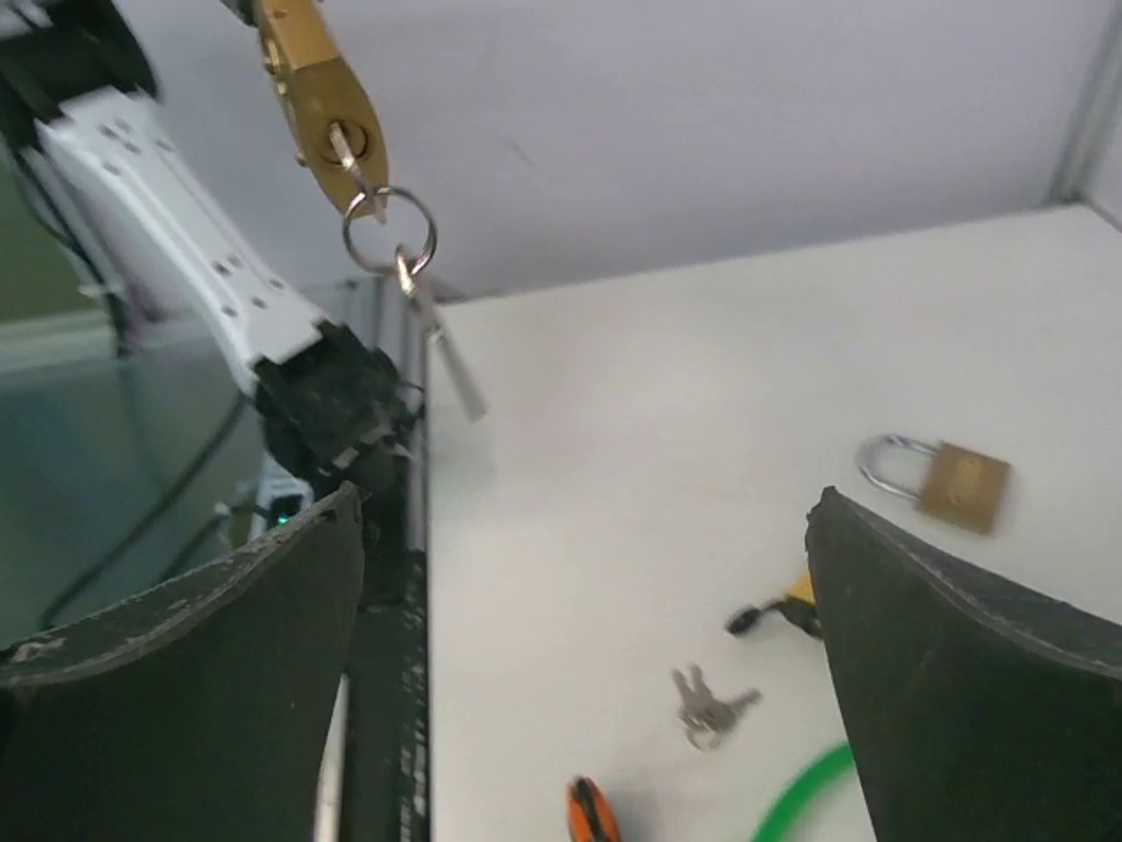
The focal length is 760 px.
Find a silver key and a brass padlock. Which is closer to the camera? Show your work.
Silver key: at (707, 714), depth ≈ 44.2 cm
Brass padlock: at (959, 495), depth ≈ 52.5 cm
Comparison: 44.2 < 52.5
Closer: silver key
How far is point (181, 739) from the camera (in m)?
0.08
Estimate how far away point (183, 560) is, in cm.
55.2
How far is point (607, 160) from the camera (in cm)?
75.3
